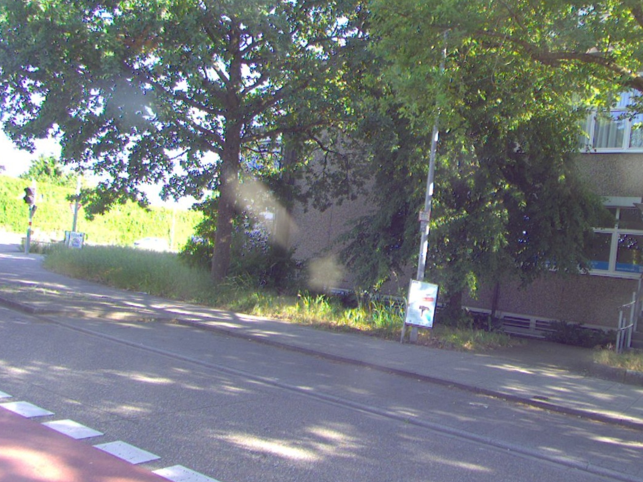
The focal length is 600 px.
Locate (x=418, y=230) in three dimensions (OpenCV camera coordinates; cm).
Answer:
(230, -24, 1406)

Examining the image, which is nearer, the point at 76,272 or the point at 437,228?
the point at 437,228

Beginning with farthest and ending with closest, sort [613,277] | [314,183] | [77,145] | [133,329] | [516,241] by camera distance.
1. [314,183]
2. [77,145]
3. [613,277]
4. [516,241]
5. [133,329]

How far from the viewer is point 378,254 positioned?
47.8 feet

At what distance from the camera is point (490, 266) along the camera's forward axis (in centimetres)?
1415

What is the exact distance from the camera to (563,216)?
14.1m

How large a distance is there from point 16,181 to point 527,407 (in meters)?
69.2

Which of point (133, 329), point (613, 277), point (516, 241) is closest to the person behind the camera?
point (133, 329)

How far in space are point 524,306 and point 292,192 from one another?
878 centimetres

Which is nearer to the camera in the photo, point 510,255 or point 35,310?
point 35,310

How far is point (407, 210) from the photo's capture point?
48.2 feet

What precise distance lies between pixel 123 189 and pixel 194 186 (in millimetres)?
2406

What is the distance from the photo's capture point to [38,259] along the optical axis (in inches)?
1060

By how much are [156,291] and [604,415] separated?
12.1 meters

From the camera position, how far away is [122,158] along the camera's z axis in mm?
18689

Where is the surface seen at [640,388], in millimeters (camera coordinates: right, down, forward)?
(5138, 2283, 9064)

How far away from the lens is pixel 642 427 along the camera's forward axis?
6.89m

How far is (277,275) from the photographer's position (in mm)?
18773

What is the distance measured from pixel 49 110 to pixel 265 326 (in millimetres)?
8066

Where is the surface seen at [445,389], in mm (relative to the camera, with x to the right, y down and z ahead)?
(1771, 2039, 8371)

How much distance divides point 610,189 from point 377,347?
11.2 m

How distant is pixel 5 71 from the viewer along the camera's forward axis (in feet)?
45.2

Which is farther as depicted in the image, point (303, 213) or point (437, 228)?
point (303, 213)
